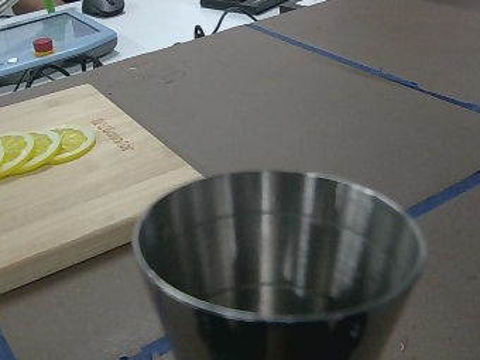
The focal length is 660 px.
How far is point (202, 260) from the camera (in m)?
0.13
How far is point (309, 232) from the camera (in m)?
0.14
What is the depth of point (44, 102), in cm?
58.8
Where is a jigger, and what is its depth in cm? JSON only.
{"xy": [281, 274], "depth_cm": 13.6}
